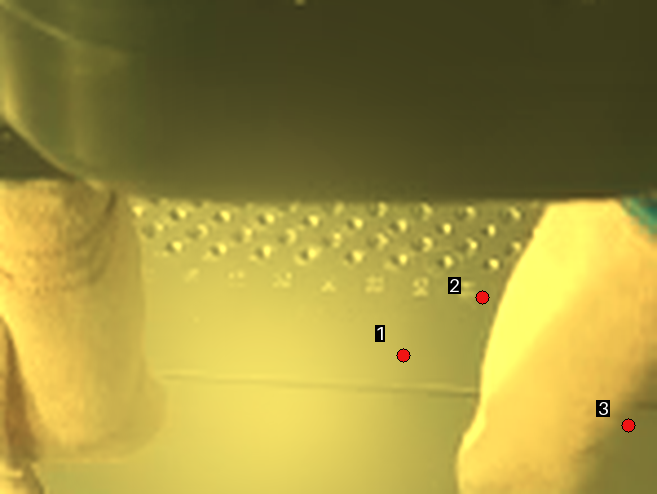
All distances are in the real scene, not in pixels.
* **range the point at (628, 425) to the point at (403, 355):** 3.7 in
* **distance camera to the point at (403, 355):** 21.9 in
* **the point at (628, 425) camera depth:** 21.2 in
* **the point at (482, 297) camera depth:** 22.8 in
